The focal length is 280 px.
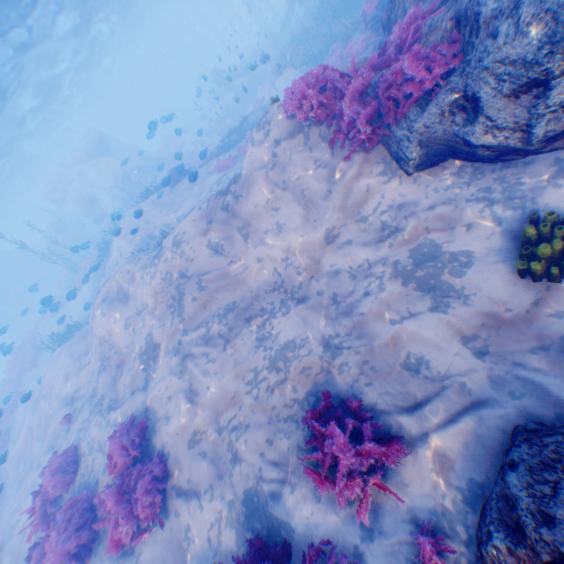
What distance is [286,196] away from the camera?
278 inches

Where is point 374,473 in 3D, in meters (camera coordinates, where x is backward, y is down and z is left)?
(-3.85, 2.61, -1.27)

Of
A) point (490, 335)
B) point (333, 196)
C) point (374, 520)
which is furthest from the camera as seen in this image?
point (333, 196)

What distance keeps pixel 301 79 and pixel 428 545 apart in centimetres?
859

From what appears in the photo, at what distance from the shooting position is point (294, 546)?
13.7 ft

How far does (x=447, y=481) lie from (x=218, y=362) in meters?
4.68

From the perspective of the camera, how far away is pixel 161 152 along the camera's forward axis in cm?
3275

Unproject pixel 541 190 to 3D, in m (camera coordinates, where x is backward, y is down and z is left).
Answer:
(-4.82, -1.56, -4.43)

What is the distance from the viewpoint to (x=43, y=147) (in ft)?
129

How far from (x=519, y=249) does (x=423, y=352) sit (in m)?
2.28

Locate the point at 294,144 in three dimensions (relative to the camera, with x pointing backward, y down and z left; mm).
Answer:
(-7086, -3465, -321)

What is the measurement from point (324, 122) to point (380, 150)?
5.11ft

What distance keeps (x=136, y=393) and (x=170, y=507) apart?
3.25m

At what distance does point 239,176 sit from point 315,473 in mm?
6904

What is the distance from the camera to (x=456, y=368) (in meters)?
4.15

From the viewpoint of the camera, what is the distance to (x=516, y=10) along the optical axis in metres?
3.82

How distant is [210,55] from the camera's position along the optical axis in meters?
57.9

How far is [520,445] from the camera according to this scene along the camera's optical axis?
305cm

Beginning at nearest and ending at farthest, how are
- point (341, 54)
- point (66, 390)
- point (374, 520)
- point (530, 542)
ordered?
point (530, 542)
point (374, 520)
point (66, 390)
point (341, 54)

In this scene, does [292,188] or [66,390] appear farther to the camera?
[66,390]

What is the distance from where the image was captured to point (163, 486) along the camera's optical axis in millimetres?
6090

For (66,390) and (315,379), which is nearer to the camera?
(315,379)

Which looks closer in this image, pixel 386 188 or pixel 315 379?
pixel 315 379
